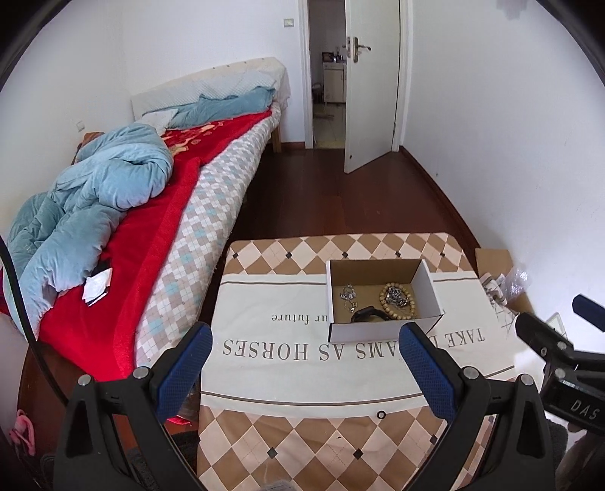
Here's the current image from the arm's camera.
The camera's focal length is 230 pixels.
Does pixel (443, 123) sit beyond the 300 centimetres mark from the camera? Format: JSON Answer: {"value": false}
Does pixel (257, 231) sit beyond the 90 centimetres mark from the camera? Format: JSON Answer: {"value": true}
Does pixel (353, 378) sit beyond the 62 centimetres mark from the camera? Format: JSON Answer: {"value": false}
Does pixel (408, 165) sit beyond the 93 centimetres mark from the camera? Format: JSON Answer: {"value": true}
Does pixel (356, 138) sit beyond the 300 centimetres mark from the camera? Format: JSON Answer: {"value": false}
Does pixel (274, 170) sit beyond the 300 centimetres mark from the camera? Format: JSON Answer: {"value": false}
